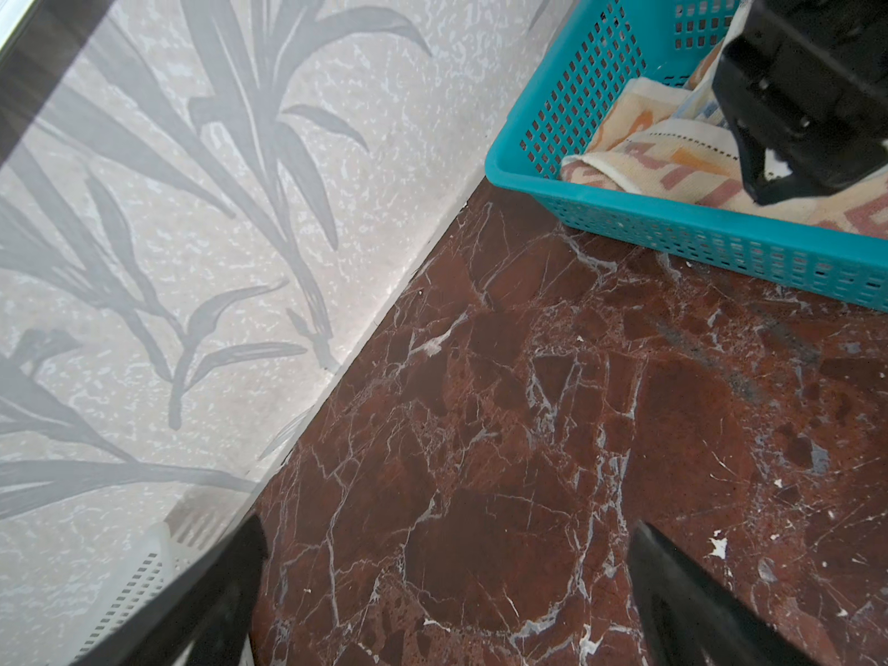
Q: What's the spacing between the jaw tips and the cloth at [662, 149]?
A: 31.2 centimeters.
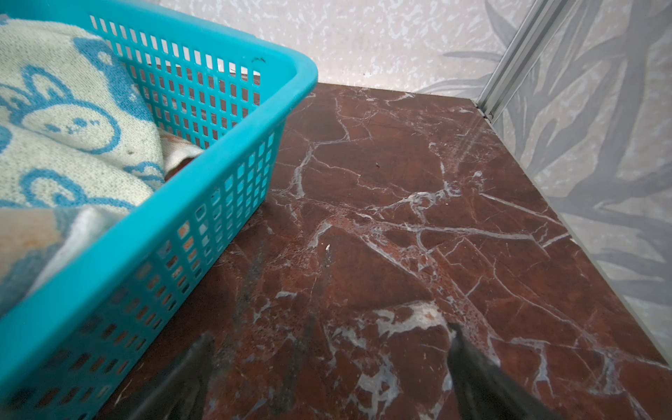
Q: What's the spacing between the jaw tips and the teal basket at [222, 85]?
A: 19.2 centimeters.
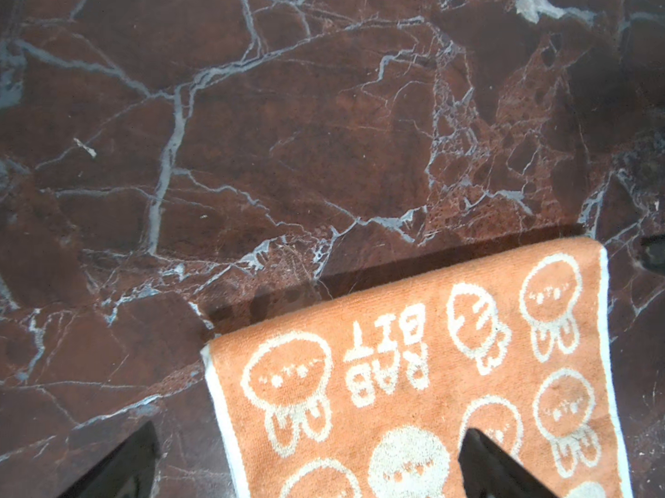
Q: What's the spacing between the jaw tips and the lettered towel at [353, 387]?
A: 8.9 centimeters.
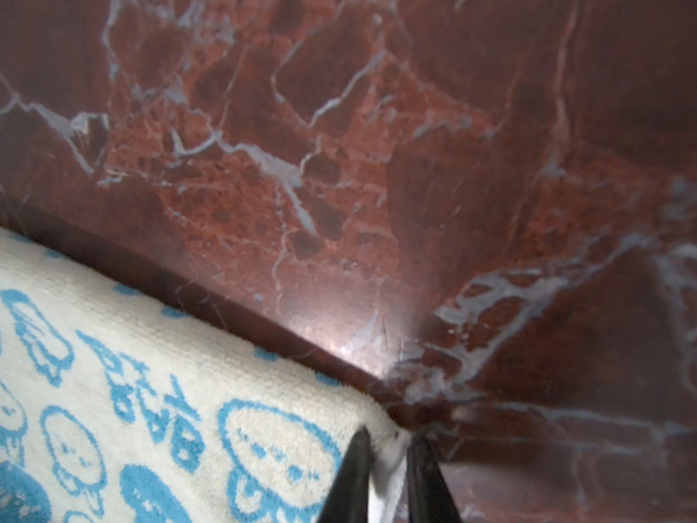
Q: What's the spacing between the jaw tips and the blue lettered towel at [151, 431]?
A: 10.2 centimeters.
